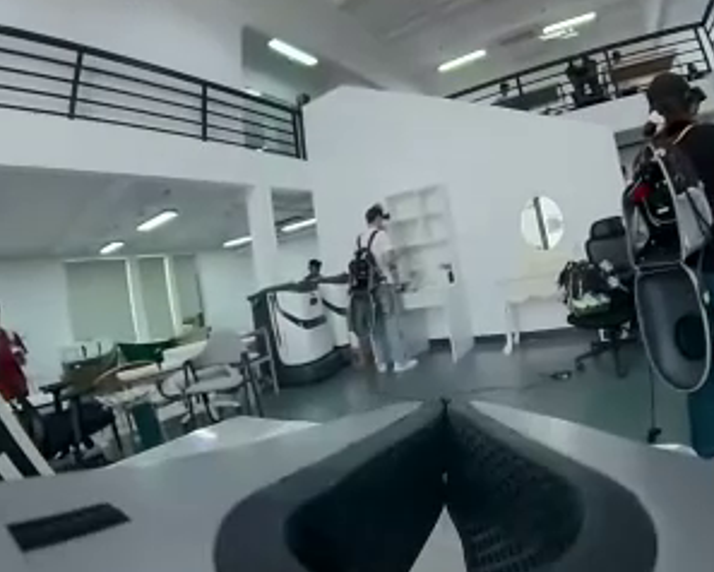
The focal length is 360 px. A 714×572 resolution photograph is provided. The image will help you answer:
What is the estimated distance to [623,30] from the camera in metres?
5.52

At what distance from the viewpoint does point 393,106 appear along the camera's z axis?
13.326 feet

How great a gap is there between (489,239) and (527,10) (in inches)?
218.83

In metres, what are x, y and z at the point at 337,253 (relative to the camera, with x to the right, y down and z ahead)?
(-0.258, -0.421, 4.862)

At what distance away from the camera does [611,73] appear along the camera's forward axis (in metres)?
3.69

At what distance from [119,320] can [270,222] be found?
500.3cm

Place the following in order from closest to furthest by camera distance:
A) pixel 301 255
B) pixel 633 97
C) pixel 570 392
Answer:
1. pixel 570 392
2. pixel 633 97
3. pixel 301 255

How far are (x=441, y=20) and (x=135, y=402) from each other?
7536 millimetres

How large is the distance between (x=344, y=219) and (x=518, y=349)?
266.2cm

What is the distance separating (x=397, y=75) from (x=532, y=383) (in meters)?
6.85

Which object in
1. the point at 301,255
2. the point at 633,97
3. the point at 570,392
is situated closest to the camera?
the point at 570,392

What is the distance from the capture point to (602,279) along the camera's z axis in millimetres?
2328

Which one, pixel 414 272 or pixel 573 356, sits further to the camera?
pixel 414 272

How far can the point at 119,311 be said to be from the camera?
7363 mm

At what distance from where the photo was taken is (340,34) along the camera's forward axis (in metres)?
5.71

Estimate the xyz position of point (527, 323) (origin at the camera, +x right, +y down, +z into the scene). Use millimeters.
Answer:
(1776, 437, 3586)

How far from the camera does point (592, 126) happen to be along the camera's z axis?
284.4 cm

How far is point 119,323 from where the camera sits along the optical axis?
735.1cm

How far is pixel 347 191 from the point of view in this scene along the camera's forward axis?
4.63 m

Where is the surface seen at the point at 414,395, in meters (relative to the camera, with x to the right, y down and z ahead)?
(0.447, 0.903, 2.960)

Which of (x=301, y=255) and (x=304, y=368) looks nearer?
(x=304, y=368)

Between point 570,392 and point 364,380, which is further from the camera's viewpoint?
point 364,380

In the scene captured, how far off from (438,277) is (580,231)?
161.6cm
